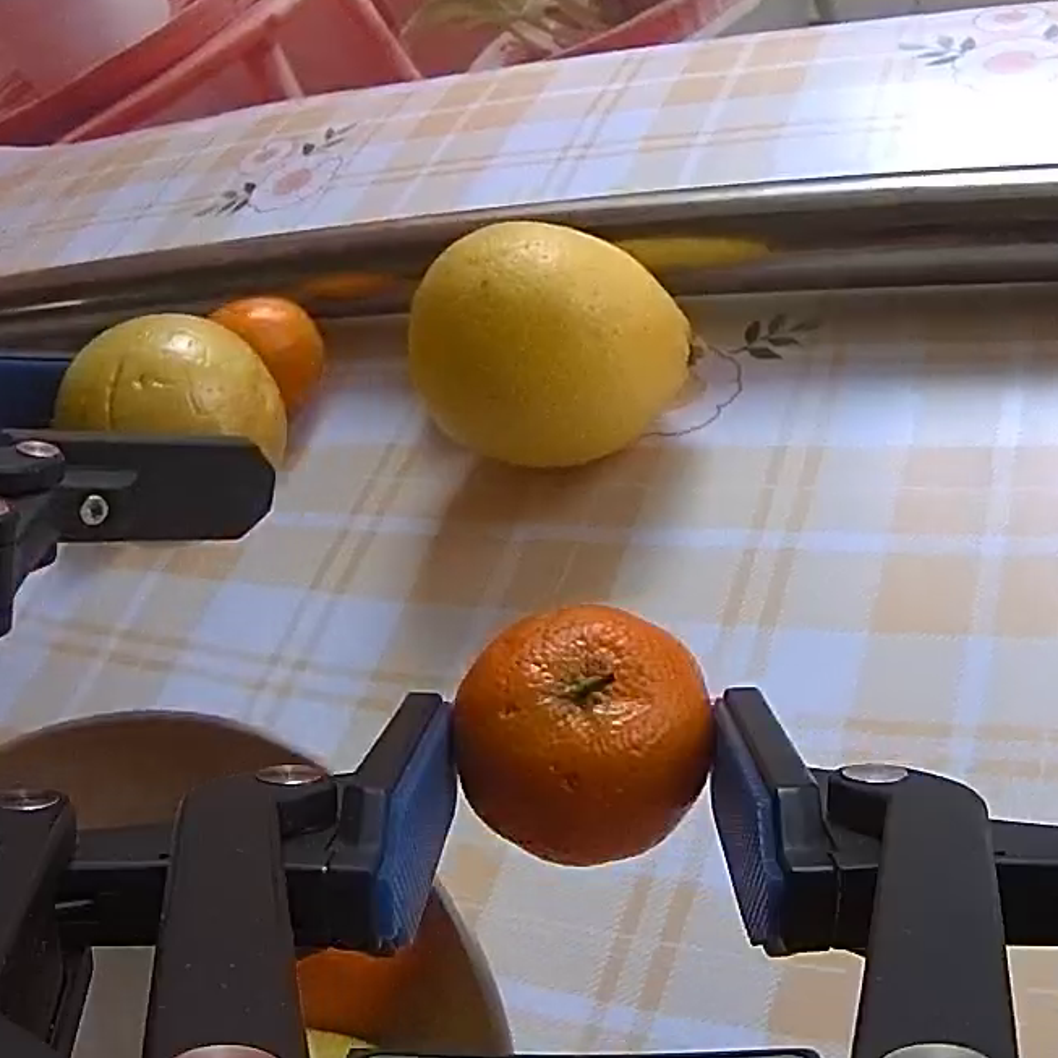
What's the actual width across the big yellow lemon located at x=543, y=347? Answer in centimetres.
Somewhere near 6.1 centimetres.
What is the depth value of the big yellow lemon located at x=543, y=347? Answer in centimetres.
That's 25.0 centimetres.
